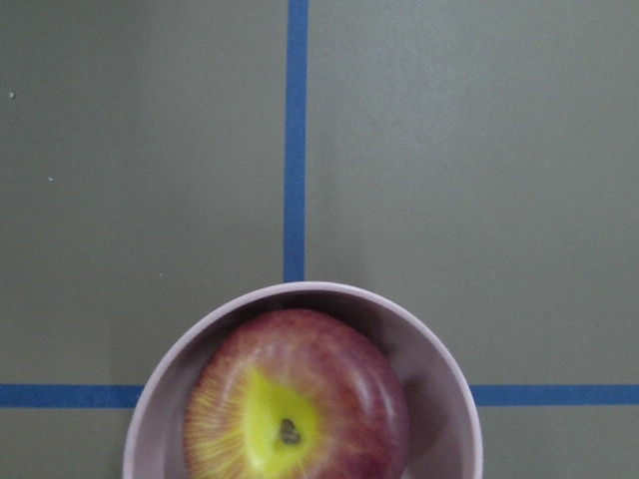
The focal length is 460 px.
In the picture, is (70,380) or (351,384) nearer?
(351,384)

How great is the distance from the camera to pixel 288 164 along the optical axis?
223 mm

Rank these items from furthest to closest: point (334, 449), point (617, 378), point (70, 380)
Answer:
1. point (617, 378)
2. point (70, 380)
3. point (334, 449)

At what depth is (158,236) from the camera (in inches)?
8.38

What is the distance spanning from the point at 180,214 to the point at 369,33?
13.1cm

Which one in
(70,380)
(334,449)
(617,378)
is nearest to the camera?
(334,449)

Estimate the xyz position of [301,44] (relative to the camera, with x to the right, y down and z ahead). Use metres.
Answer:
(-0.009, -0.098, 0.230)

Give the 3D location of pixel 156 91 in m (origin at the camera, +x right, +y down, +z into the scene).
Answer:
(-0.077, -0.071, 0.220)

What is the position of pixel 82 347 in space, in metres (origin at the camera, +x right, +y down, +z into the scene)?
(-0.104, 0.047, 0.204)

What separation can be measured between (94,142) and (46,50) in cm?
5.0

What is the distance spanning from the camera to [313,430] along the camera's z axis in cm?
15.6

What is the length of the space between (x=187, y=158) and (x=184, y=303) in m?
0.07

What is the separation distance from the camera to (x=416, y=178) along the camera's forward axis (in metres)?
0.23

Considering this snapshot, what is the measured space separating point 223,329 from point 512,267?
0.480 ft

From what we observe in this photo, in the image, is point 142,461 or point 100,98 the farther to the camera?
point 100,98

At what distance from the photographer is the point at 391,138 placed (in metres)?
0.23

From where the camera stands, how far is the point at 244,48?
22.7 centimetres

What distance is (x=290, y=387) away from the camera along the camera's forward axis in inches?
6.24

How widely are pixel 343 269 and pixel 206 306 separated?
0.07 metres

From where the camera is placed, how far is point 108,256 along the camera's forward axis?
0.687 ft

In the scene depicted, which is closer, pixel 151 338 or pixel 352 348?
pixel 352 348

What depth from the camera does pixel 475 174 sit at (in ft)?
0.77

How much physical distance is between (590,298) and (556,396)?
0.05 metres
